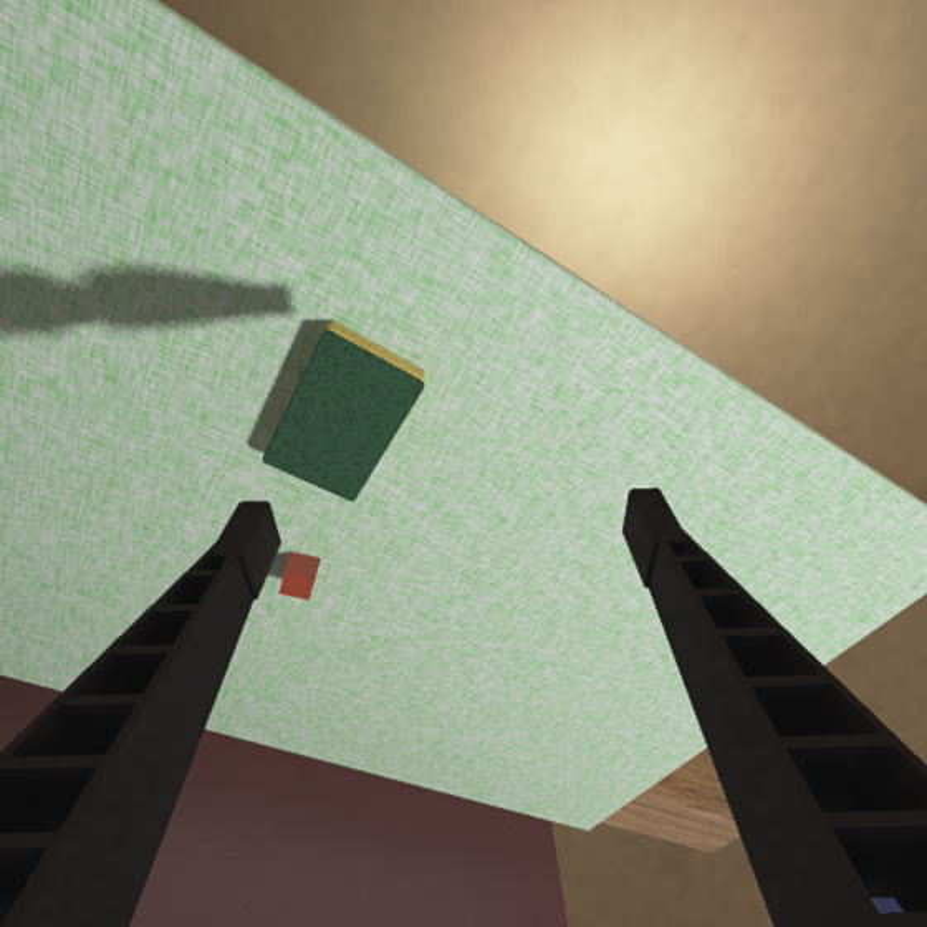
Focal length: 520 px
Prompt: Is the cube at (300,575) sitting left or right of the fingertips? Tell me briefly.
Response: Pretty sure it's left.

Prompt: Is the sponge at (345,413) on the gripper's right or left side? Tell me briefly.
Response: Left, as far as I can tell.

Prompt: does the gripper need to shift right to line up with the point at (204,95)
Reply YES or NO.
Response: NO

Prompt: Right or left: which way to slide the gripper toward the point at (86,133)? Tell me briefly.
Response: Left, judging by the image.

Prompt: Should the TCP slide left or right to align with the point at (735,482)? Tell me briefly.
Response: Right, judging by the image.

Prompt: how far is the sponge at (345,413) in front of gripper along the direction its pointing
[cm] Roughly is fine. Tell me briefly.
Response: 19 cm in the pointing direction.

